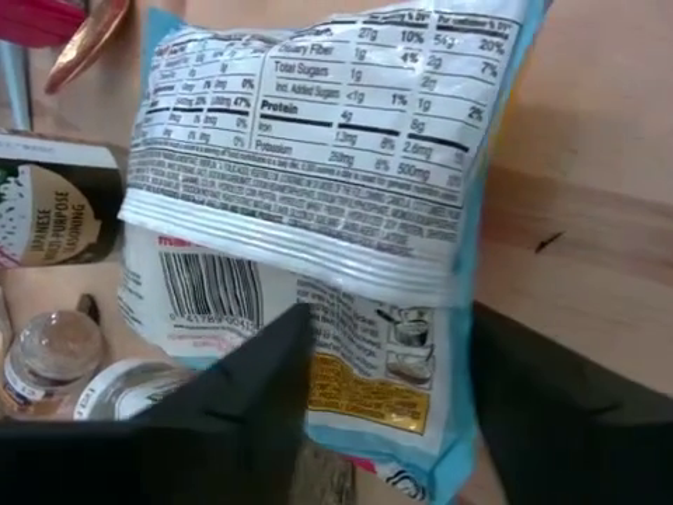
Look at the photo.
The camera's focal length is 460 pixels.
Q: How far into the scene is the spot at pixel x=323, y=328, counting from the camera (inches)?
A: 4.1 inches
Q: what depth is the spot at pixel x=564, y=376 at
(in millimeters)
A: 70 millimeters
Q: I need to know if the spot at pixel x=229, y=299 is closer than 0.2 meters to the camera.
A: Yes
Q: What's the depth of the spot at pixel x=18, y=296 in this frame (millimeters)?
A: 342 millimeters
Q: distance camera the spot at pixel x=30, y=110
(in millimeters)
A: 313 millimeters
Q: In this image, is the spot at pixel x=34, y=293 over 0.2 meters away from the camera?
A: Yes
